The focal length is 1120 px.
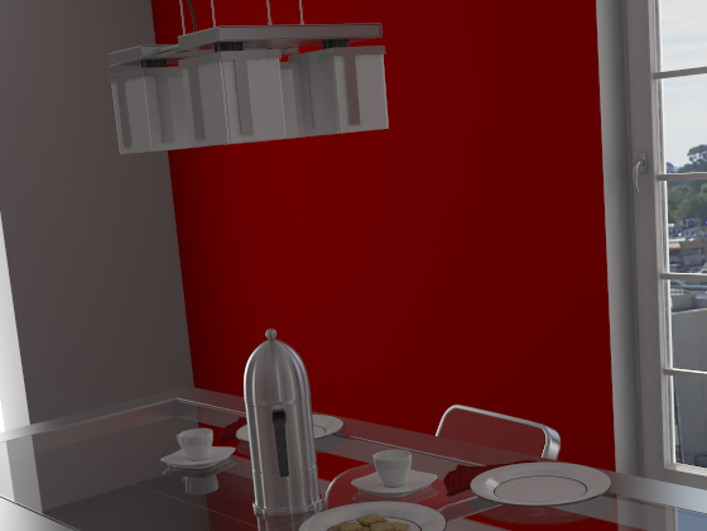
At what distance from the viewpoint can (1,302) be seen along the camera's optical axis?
5.00 metres

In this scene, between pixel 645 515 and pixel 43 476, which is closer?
pixel 645 515

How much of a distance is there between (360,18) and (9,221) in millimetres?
1806

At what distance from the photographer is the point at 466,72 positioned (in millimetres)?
3962

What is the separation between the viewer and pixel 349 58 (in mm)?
1672

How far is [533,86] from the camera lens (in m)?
3.76

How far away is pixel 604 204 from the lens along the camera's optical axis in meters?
3.61

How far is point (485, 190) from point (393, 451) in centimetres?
223

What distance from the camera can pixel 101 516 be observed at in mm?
1782

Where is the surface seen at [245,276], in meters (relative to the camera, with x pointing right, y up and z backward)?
(-0.49, -0.05, -5.10)

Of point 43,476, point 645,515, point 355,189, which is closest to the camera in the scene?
point 645,515

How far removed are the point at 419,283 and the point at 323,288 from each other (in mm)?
569

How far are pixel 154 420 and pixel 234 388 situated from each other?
2903 millimetres

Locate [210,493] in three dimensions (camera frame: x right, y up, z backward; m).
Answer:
(-0.24, -0.38, -1.86)

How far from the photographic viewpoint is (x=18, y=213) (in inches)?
194

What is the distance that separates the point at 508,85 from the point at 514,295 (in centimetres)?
71

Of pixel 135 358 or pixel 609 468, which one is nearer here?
pixel 609 468

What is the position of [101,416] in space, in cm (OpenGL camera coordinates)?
(-57, -34, -249)

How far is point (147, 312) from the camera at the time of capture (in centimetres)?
538

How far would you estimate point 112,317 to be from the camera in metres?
5.25

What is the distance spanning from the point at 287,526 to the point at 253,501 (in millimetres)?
149

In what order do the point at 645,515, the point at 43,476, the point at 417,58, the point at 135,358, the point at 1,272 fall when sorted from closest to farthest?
the point at 645,515 < the point at 43,476 < the point at 417,58 < the point at 1,272 < the point at 135,358

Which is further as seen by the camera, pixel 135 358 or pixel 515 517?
pixel 135 358
